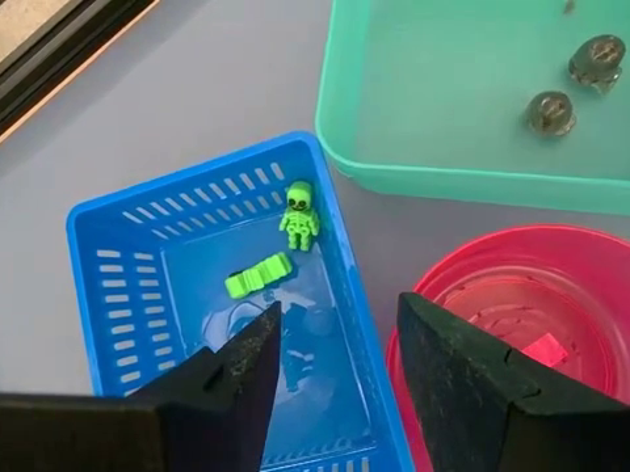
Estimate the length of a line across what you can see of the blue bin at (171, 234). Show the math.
Real span ≈ 11.3 cm
Edge pixels: (92, 375), (366, 297)
Span in pixels = √((366 − 92)² + (375 − 297)²) = 285 px
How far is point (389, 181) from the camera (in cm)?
17.8
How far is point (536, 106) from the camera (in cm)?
19.0
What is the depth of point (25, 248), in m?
0.248
